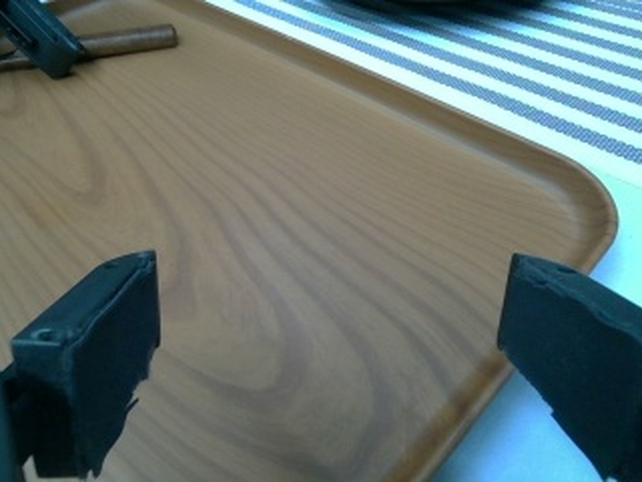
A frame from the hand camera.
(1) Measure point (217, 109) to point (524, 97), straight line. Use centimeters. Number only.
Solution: 16.0
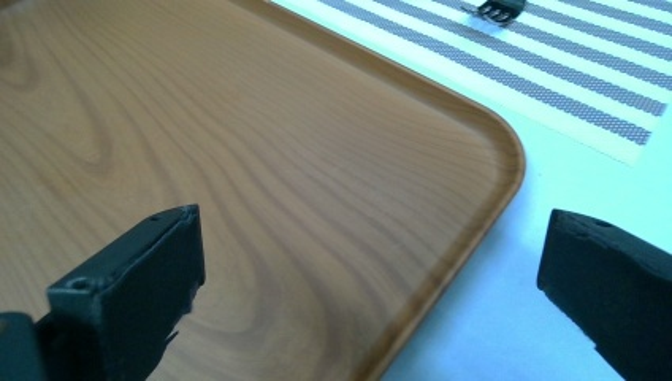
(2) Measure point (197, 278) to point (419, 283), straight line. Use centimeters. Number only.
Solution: 8.6
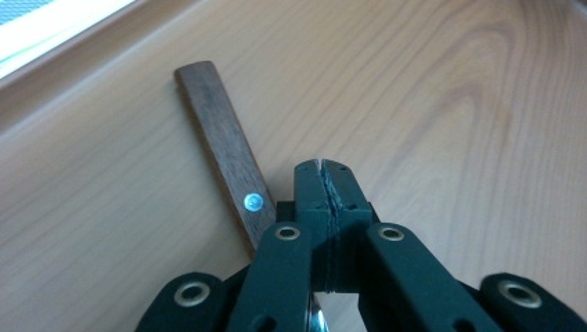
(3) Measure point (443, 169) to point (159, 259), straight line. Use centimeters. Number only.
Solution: 12.0
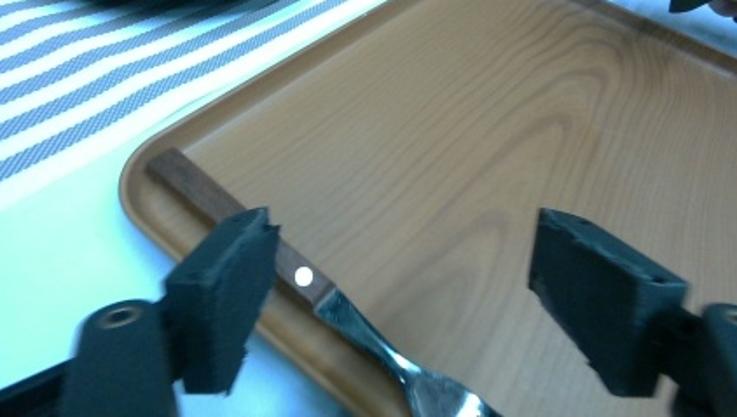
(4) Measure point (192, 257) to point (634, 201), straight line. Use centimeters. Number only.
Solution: 21.9
